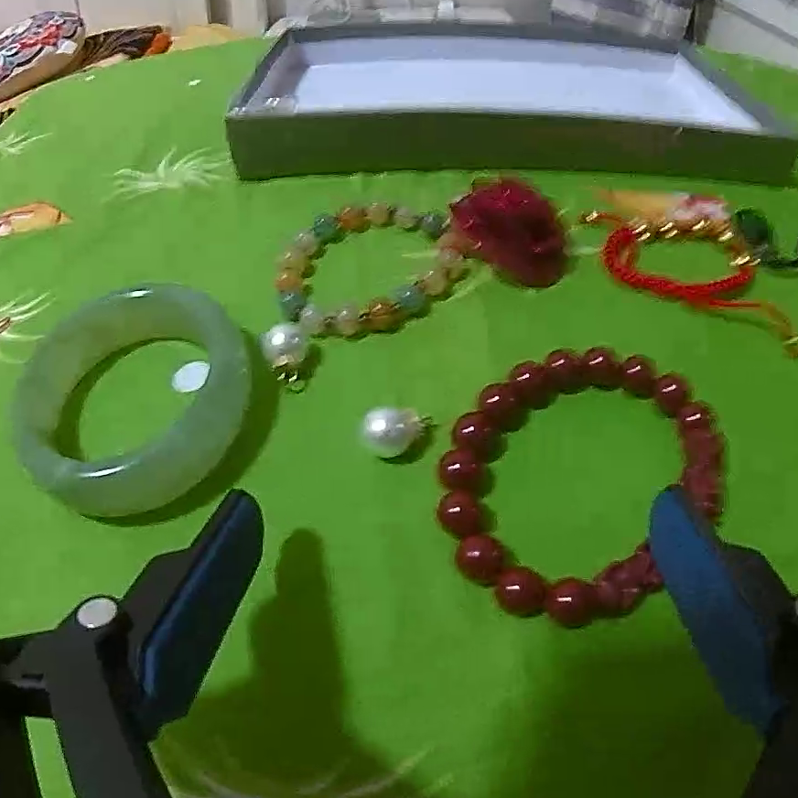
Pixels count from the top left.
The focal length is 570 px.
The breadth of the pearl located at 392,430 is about 14 mm.
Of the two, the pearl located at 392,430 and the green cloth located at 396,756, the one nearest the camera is the green cloth.
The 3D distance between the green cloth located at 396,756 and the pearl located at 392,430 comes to 79 mm.
